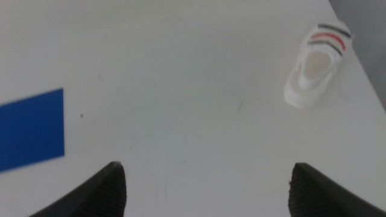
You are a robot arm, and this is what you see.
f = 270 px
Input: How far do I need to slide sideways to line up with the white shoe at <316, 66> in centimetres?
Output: Right by 12.8 cm.
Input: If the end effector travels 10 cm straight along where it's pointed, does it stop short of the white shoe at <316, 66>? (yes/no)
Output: Yes.
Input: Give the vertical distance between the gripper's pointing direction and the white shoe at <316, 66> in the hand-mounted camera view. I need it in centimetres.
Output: Up by 1.3 cm.
